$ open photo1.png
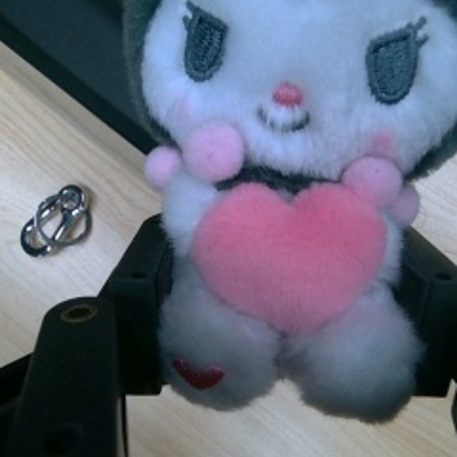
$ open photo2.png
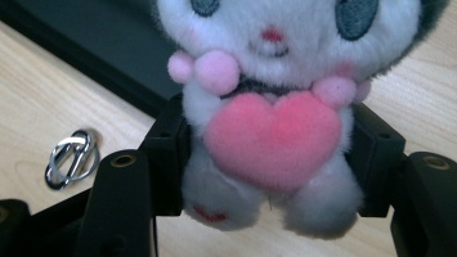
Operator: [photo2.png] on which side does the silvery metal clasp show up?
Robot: Left.
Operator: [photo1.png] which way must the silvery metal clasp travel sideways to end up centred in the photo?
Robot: Right.
